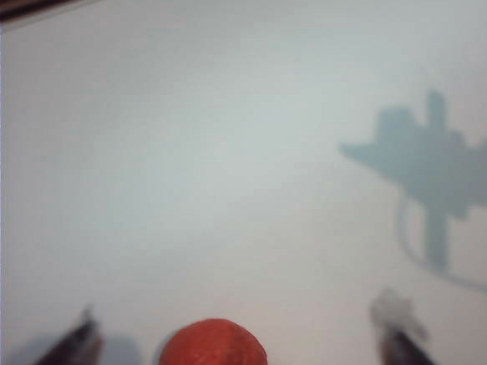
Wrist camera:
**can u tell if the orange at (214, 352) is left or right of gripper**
left

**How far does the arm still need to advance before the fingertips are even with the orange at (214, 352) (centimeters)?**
8.9

